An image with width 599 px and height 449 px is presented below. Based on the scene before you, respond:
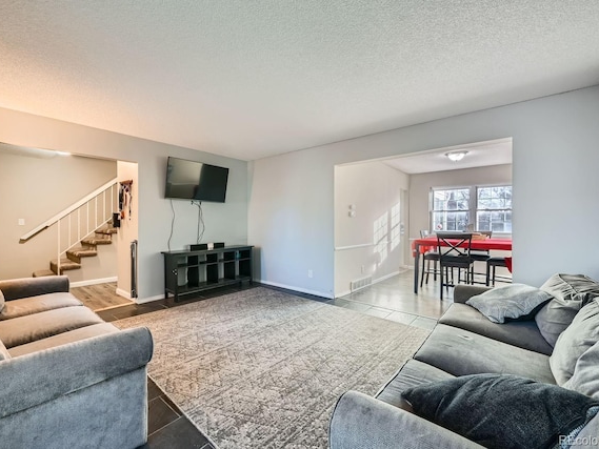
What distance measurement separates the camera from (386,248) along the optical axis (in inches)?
248

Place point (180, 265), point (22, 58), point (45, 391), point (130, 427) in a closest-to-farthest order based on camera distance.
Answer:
point (45, 391) < point (130, 427) < point (22, 58) < point (180, 265)

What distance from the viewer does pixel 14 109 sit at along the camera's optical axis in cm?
295

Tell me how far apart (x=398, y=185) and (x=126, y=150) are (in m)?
5.78

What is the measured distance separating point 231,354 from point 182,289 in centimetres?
210

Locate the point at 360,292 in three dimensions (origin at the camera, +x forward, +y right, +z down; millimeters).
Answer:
(4832, 1039, 1179)

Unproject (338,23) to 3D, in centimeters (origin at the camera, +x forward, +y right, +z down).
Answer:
(172, 24, -124)

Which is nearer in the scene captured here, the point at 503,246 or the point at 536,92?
the point at 536,92

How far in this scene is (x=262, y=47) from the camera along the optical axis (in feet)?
6.36

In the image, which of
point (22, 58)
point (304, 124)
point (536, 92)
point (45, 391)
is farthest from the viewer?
point (304, 124)

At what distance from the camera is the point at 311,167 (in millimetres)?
4671

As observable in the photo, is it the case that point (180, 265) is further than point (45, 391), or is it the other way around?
point (180, 265)

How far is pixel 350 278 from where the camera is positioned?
192 inches

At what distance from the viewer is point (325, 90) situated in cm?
261

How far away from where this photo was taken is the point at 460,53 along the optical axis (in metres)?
2.06

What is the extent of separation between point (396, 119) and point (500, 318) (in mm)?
2350

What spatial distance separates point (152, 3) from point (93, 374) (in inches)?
77.8

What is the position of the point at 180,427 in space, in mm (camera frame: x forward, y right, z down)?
(1629, -710, 1209)

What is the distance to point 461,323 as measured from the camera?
208 centimetres

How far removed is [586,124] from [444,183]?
4509mm

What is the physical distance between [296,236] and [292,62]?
3.13 meters

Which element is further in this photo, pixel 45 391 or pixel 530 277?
pixel 530 277
